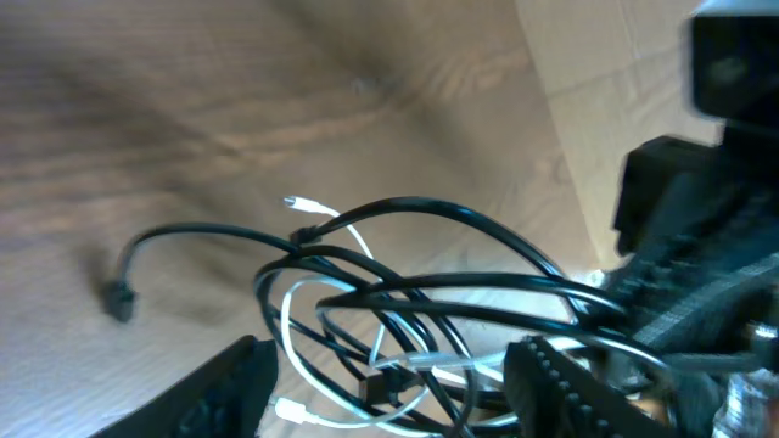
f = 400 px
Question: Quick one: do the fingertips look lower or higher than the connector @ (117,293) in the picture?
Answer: Lower.

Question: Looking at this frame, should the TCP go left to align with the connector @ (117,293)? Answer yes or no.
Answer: Yes.

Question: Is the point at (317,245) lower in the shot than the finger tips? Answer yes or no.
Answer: No.

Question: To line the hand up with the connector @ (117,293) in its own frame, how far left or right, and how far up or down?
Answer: Left: 16.3 centimeters and down: 7.0 centimeters.

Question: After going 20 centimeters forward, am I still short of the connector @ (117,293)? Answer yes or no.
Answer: No.

